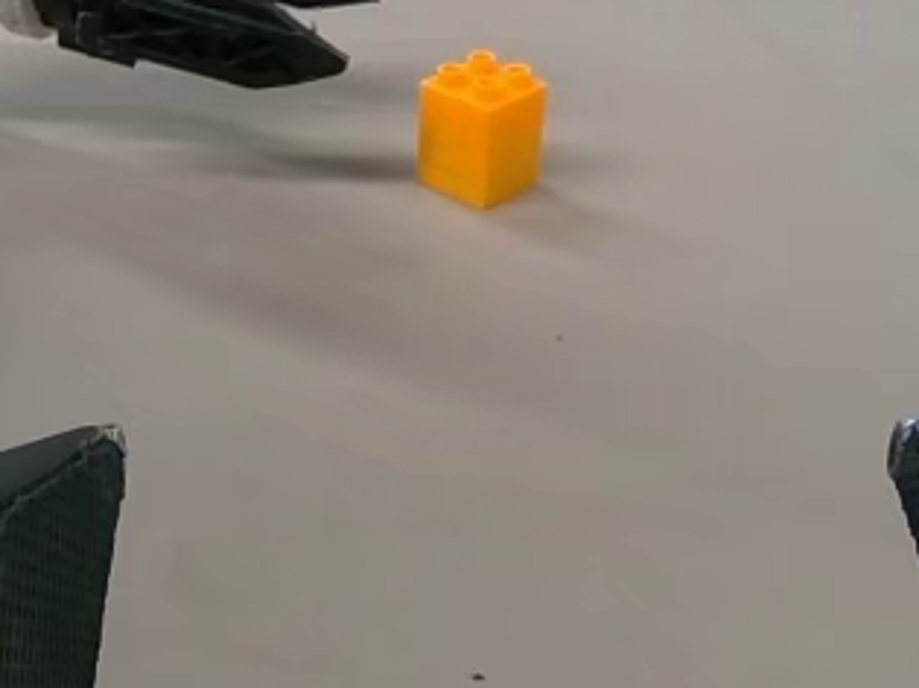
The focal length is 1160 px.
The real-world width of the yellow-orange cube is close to 0.04 metres.
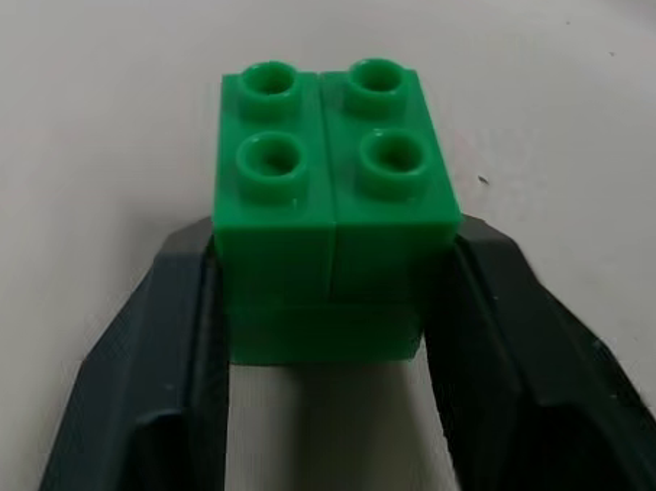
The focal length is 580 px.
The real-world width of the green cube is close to 0.03 metres.
